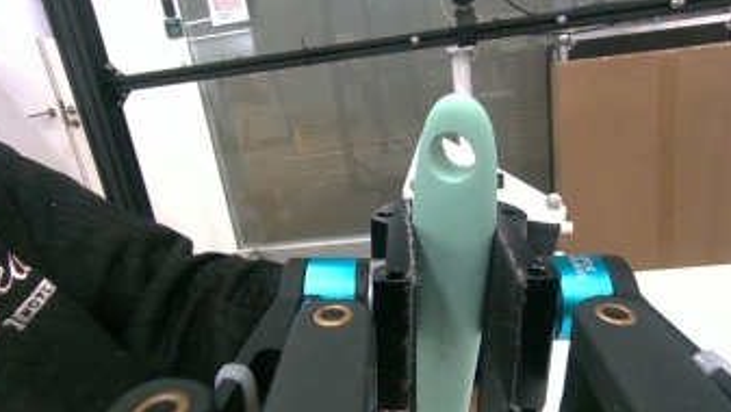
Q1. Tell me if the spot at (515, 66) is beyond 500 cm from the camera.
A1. No

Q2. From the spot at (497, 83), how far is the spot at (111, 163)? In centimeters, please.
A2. 180

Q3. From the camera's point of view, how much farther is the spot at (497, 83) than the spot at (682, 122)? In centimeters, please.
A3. 71

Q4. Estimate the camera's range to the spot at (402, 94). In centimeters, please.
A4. 247

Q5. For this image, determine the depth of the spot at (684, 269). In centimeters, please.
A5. 55

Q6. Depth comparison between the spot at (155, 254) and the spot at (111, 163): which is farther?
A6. spot at (111, 163)

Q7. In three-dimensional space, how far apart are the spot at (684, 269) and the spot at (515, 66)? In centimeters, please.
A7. 192

